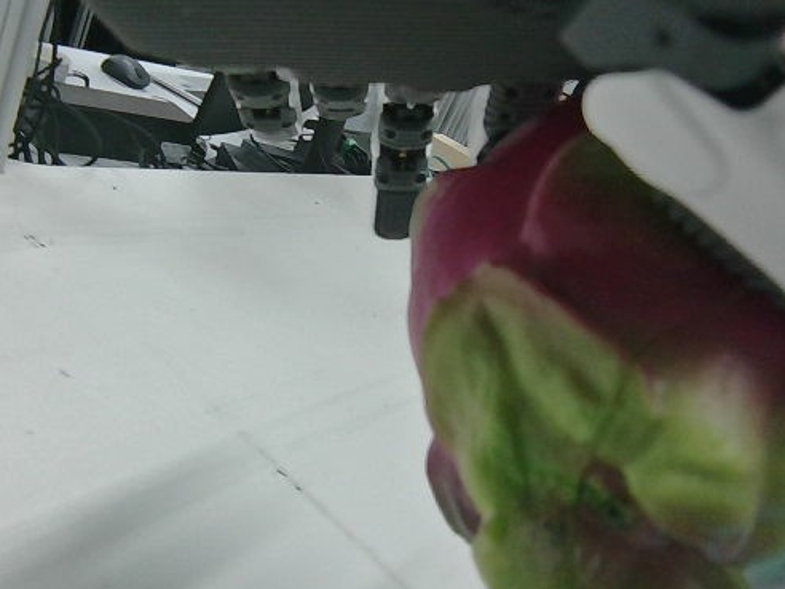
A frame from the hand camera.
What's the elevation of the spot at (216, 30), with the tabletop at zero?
26.3 cm.

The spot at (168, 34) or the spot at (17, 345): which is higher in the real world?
The spot at (168, 34).

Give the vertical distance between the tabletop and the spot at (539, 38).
27.8 cm.

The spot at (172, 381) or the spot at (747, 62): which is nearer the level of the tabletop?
The spot at (172, 381).

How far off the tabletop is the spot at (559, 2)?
28.2 cm.

